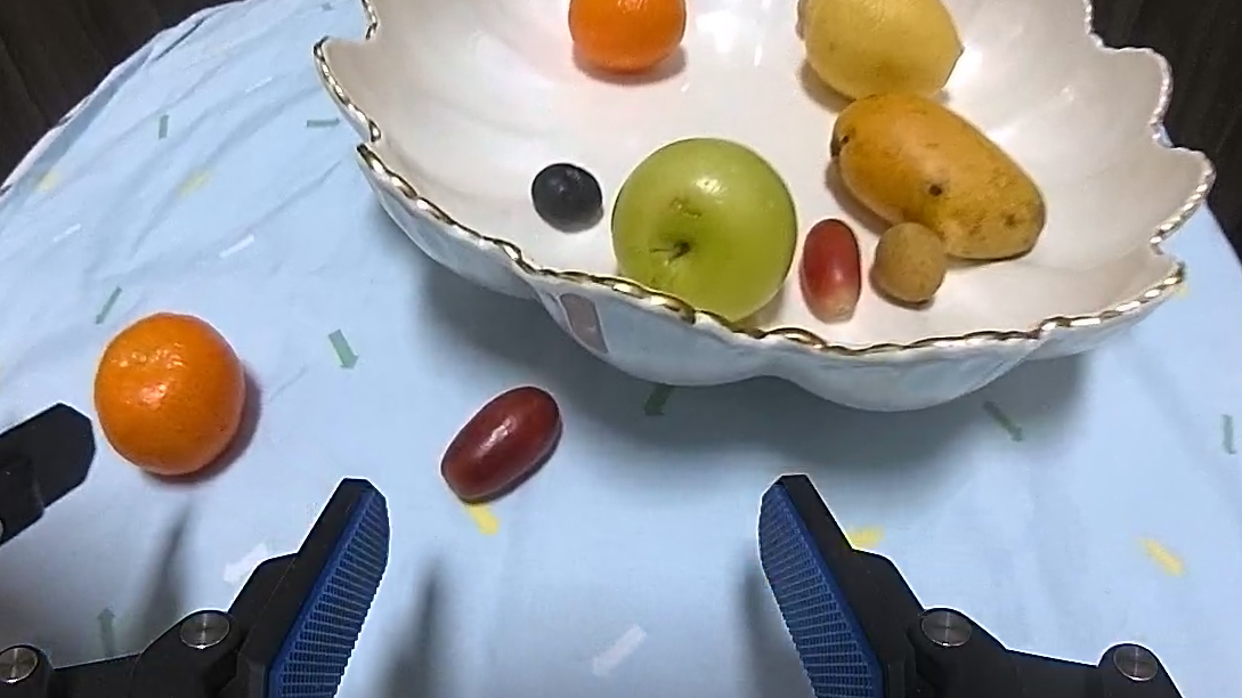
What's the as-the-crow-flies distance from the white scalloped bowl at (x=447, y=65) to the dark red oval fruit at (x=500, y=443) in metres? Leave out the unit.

0.144

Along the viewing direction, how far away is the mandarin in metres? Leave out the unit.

0.248

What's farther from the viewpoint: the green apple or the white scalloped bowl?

white scalloped bowl

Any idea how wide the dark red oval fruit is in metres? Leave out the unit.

0.021

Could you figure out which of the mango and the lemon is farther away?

lemon

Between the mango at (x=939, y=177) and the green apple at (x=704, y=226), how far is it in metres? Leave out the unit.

0.081

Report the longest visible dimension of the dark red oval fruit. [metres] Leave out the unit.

0.034

